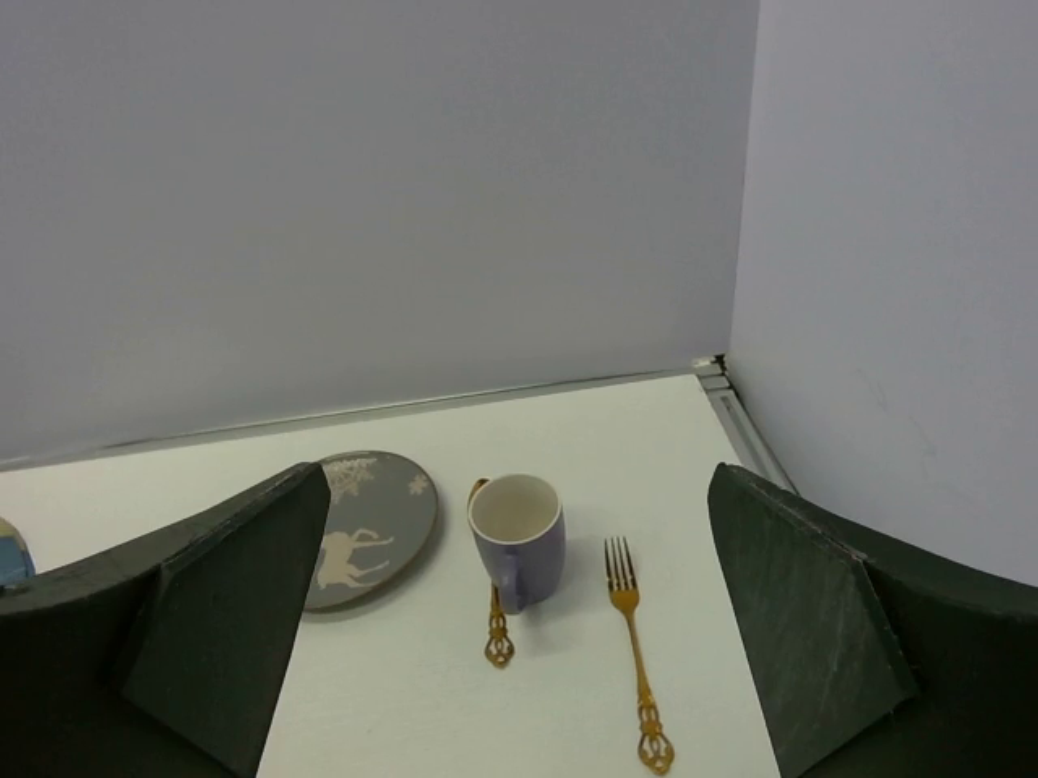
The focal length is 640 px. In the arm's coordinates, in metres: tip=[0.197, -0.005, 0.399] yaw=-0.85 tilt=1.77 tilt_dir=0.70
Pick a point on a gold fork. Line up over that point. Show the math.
Gold fork: at (654, 746)
Where the gripper would land: below the image
Offset right in the image ≈ 0.053 m
Offset up in the image ≈ 0.108 m
Image right, in the arm's axes = (cos(yaw), sin(yaw)) = (cos(-0.85), sin(-0.85)) = (0.660, -0.751)
Image up, in the arm's axes = (-sin(yaw), cos(yaw)) = (0.751, 0.660)
Move = offset right * image right + offset up * image up = 0.053 * (0.660, -0.751) + 0.108 * (0.751, 0.660) = (0.116, 0.031) m
Target = tip + move = (0.197, -0.005) + (0.116, 0.031) = (0.313, 0.026) m
Distance to move = sqrt(0.116^2 + 0.031^2) = 0.120 m
Lined up before moving (within 0.02 m)? 0.120 >= 0.02, so no
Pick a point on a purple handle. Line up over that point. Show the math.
Purple handle: at (513, 592)
Where the gripper would land: below the image
Offset right in the image ≈ -0.046 m
Offset up in the image ≈ 0.201 m
Image right, in the arm's axes = (cos(yaw), sin(yaw)) = (cos(-0.85), sin(-0.85)) = (0.660, -0.751)
Image up, in the arm's axes = (-sin(yaw), cos(yaw)) = (0.751, 0.660)
Move = offset right * image right + offset up * image up = -0.046 * (0.660, -0.751) + 0.201 * (0.751, 0.660) = (0.121, 0.167) m
Target = tip + move = (0.197, -0.005) + (0.121, 0.167) = (0.318, 0.162) m
Distance to move = sqrt(0.121^2 + 0.167^2) = 0.206 m
Lined up before moving (within 0.02 m)? 0.206 >= 0.02, so no
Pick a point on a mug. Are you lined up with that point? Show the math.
Mug: at (516, 522)
Where the gripper would land: below the image
Offset right in the image ≈ -0.044 m
Offset up in the image ≈ 0.277 m
Image right, in the arm's axes = (cos(yaw), sin(yaw)) = (cos(-0.85), sin(-0.85)) = (0.660, -0.751)
Image up, in the arm's axes = (-sin(yaw), cos(yaw)) = (0.751, 0.660)
Move = offset right * image right + offset up * image up = -0.044 * (0.660, -0.751) + 0.277 * (0.751, 0.660) = (0.179, 0.216) m
Target = tip + move = (0.197, -0.005) + (0.179, 0.216) = (0.376, 0.211) m
Distance to move = sqrt(0.179^2 + 0.216^2) = 0.281 m
Lined up (within 0.02 m)? 0.281 >= 0.02, so no
